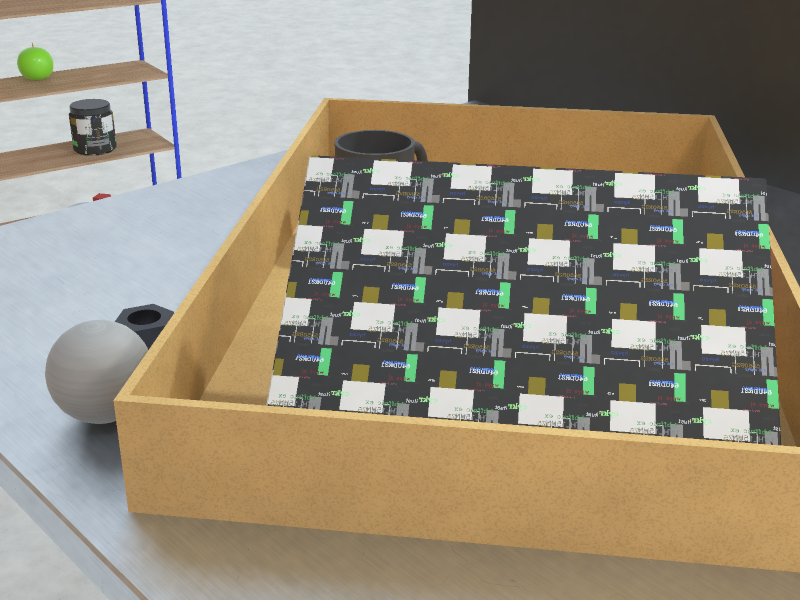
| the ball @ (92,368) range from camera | 64 cm |
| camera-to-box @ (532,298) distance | 62 cm |
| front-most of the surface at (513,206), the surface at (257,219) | the surface at (513,206) |
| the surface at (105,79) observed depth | 214 cm |
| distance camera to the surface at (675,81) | 113 cm |
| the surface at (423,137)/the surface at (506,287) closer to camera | the surface at (506,287) |
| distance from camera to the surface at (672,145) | 106 cm |
